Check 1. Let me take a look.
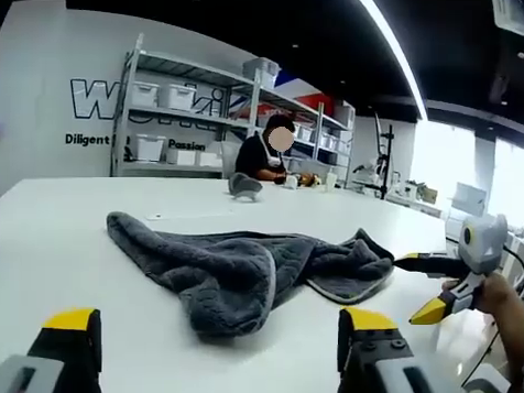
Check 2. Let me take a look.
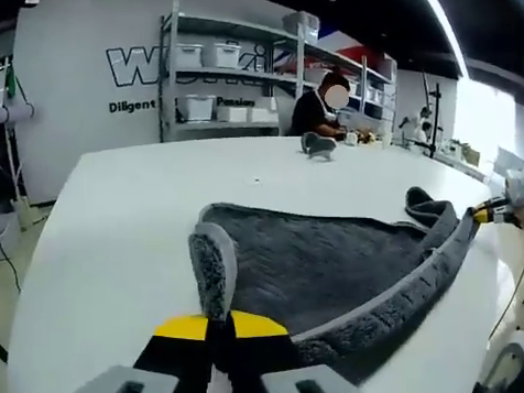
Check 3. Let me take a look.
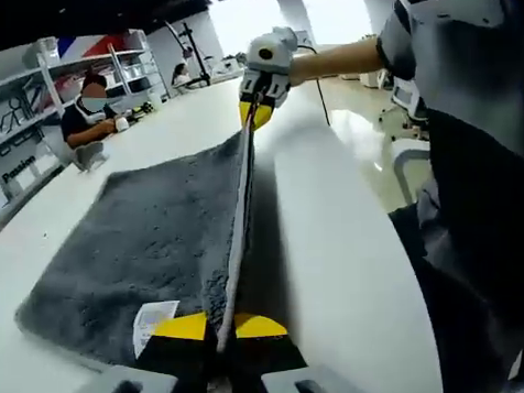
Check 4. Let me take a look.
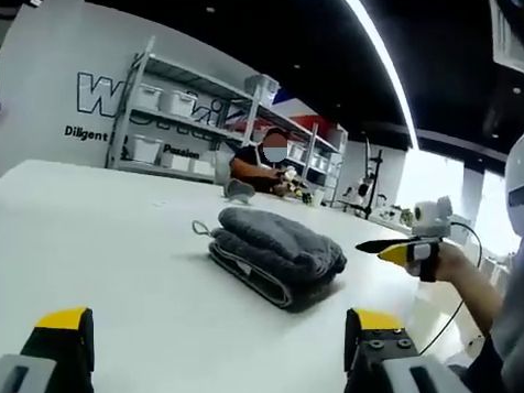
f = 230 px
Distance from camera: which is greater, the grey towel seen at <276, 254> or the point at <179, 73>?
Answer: The point at <179, 73>
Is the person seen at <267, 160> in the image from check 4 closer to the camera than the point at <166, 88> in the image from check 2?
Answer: Yes
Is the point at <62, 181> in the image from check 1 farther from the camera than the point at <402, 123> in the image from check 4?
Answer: No
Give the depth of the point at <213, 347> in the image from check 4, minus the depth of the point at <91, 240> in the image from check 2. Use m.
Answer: -0.12m
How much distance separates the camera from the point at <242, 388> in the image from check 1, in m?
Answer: 0.14m
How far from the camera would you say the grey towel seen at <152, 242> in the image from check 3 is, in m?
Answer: 0.22m
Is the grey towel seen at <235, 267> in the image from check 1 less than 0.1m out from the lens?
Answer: No
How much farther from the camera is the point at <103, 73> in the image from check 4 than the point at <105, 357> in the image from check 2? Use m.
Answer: 1.73m
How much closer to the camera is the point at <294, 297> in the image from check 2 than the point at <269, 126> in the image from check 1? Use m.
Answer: 1.51m
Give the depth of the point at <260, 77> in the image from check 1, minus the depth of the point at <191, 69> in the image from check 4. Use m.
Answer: 0.58m
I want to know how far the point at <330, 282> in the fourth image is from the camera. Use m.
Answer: 0.36m
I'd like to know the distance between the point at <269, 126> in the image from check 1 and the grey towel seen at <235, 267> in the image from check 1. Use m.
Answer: 1.63m
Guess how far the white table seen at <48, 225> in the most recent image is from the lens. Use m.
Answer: 0.23m
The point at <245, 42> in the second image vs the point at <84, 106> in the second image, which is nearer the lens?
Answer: The point at <84, 106> in the second image
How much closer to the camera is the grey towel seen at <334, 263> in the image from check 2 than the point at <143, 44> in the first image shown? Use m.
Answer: 1.78m
